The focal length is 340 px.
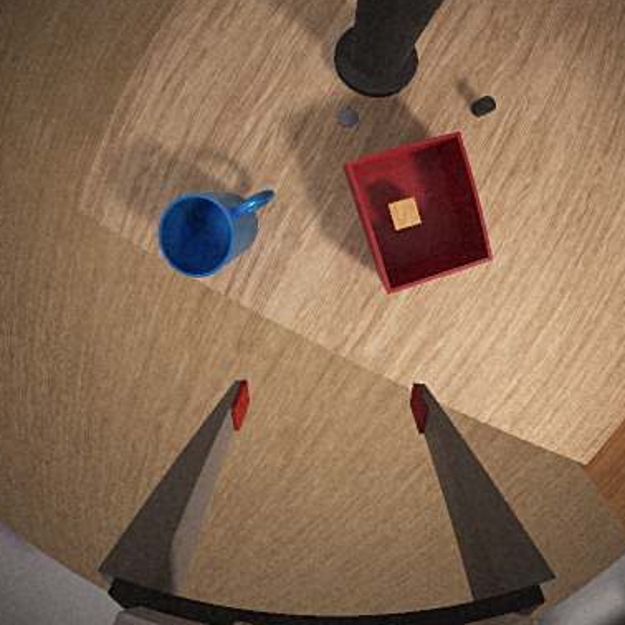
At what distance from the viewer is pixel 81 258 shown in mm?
1128

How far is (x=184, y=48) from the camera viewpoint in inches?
11.72

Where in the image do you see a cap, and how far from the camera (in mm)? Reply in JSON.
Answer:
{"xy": [483, 106], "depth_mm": 278}

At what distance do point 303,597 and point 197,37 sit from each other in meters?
2.934

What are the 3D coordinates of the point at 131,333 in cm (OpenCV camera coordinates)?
(-71.6, 8.8, 121.9)

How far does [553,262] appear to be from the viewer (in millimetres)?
358

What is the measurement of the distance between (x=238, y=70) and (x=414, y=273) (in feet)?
0.977

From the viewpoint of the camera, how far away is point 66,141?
97.0 cm

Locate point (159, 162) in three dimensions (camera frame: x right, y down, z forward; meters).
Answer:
(-0.183, -0.173, 0.348)

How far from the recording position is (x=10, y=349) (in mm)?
1324

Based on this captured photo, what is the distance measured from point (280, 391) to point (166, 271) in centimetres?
60.2

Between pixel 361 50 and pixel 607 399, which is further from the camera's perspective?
pixel 607 399

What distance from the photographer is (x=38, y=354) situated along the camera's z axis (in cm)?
130.9

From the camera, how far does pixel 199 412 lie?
1.322 m

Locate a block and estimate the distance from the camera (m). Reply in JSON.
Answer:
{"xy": [402, 212], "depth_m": 0.325}

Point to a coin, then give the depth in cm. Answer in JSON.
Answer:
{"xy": [348, 118], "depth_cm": 32.0}

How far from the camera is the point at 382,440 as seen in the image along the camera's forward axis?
4.324 feet

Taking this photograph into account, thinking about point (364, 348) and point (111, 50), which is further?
point (111, 50)

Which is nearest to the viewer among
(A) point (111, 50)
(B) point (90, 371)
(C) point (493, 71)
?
(C) point (493, 71)

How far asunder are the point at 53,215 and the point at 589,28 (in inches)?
65.71

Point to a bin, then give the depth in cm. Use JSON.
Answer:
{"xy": [438, 205], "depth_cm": 34.5}

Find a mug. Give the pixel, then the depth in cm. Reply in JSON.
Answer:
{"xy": [209, 230], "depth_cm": 36.9}
